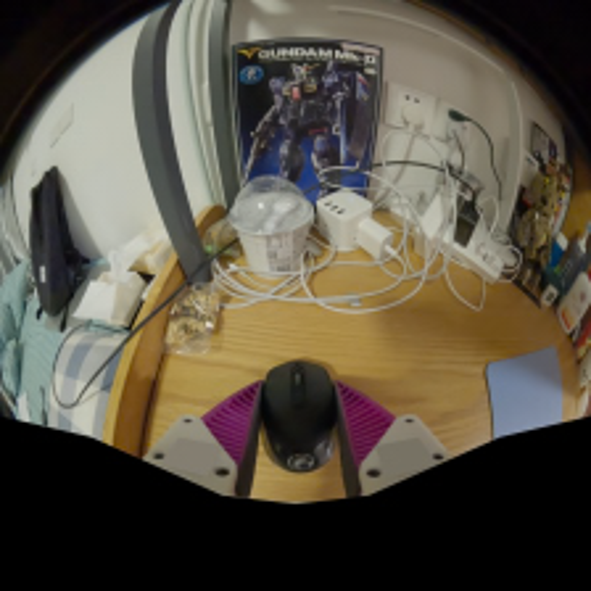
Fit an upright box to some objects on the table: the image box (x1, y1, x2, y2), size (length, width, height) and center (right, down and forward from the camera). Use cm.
- clear plastic bag: [166, 282, 222, 356], [8.0, 5.9, 2.4], [-11.3, 2.7, 24.0] cm

